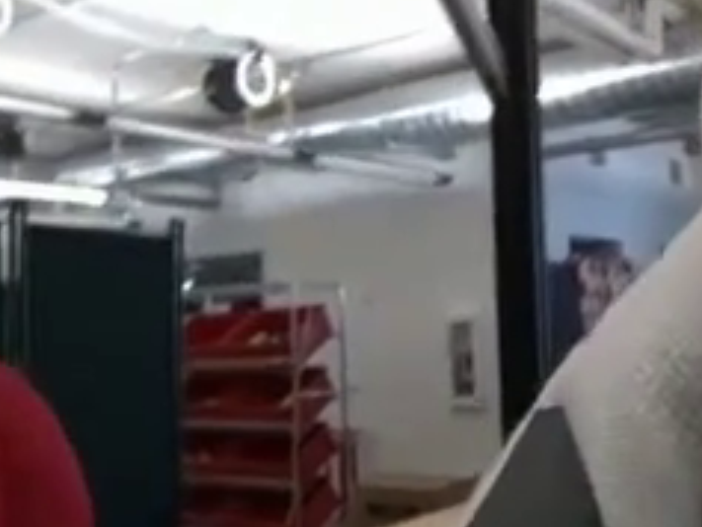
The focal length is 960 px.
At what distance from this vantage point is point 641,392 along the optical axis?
80mm

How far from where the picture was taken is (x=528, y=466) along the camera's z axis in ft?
0.285

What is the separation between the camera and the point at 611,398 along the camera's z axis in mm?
82

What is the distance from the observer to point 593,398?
0.084 meters

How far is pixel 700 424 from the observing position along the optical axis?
0.078 meters

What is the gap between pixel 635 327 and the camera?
84mm

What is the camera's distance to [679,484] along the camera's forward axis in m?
0.077

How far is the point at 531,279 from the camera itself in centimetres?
88.2

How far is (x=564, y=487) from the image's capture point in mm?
82
